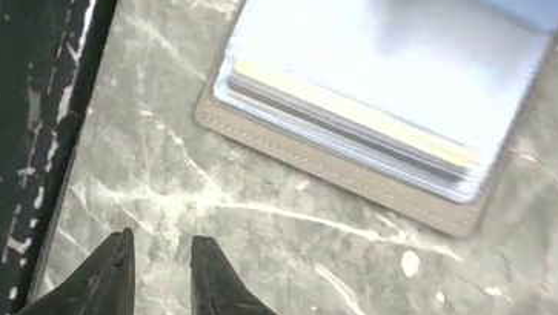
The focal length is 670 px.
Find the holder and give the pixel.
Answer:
[397, 80]

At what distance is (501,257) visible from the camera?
9.43 inches

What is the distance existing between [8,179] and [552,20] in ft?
0.677

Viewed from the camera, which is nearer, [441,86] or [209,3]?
[441,86]

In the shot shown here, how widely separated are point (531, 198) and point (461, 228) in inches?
0.95

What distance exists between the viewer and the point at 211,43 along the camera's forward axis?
250mm

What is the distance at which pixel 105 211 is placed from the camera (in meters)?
0.259

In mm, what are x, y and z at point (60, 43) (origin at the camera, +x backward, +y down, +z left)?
(-257, -45, 87)

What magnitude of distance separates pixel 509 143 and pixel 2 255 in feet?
0.656

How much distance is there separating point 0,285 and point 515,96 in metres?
0.209

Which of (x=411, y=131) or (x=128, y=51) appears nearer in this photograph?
(x=411, y=131)

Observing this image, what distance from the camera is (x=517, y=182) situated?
9.35 inches

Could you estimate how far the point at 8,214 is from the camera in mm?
265

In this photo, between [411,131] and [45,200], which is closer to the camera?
[411,131]

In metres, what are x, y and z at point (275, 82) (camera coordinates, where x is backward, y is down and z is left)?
(-0.241, -0.027, 0.002)

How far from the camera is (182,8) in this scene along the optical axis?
0.250 m

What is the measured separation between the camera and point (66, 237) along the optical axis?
0.861 ft

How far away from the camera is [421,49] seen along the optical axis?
227mm
